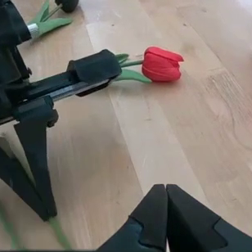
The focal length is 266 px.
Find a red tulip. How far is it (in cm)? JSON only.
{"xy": [160, 63], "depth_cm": 28.2}
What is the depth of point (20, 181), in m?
0.186
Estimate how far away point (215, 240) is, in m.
0.062
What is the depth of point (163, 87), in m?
0.293
